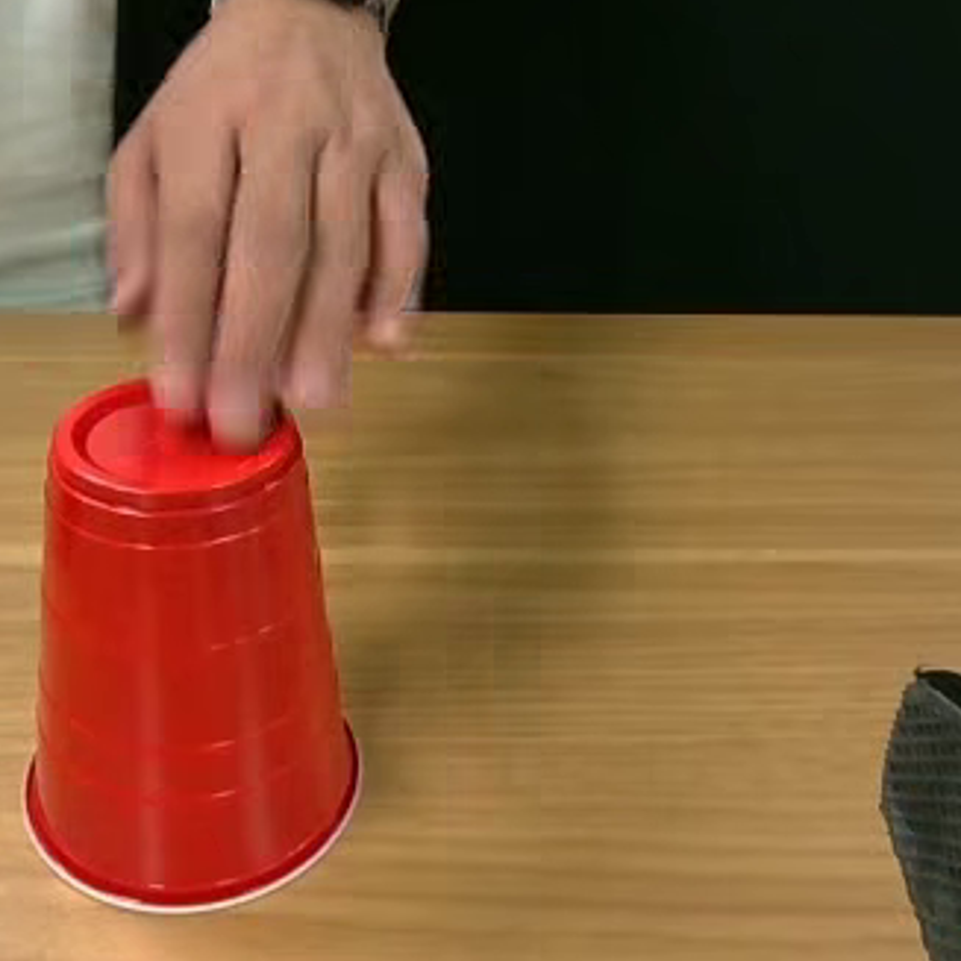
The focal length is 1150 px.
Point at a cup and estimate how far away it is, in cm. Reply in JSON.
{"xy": [186, 650], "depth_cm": 27.0}
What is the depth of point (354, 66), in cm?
33.9
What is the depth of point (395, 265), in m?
0.308
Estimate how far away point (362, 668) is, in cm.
37.5
